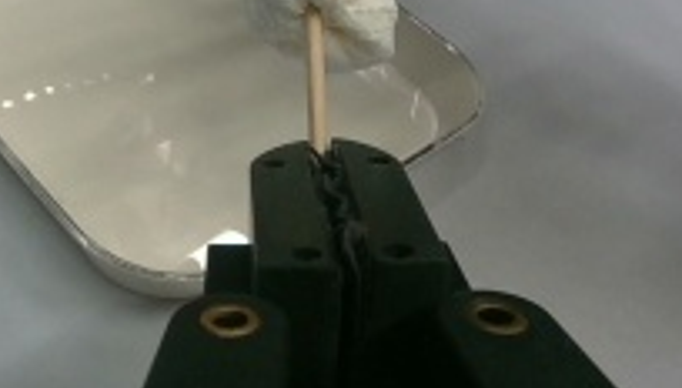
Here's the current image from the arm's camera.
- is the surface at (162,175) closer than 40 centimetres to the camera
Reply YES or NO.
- YES
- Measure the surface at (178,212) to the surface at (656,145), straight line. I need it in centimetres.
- ~18.9 centimetres
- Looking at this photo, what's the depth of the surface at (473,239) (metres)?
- ~0.225 metres
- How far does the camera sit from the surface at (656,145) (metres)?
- ~0.288 metres
